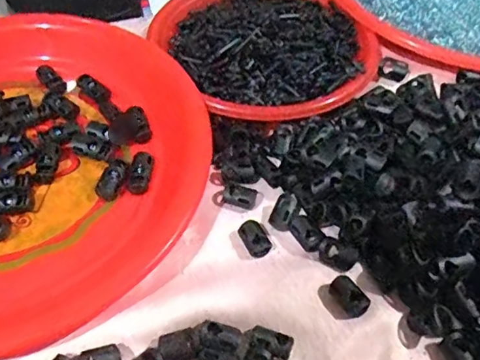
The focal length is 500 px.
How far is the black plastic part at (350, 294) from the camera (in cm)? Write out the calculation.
Edges: (333, 279), (363, 313)
Real span ≈ 2.3 cm
Apparent span = √((363 - 333)² + (313 - 279)²) = 45 px
Depth = focal length × real span / apparent span = 500 × 2.3 / 45 = 25.6 cm
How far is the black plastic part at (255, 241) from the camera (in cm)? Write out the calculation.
Edges: (245, 221), (265, 255)
Real span ≈ 2.2 cm
Apparent span = √((265 - 245)² + (255 - 221)²) = 39 px
Depth = focal length × real span / apparent span = 500 × 2.2 / 39 = 28.2 cm
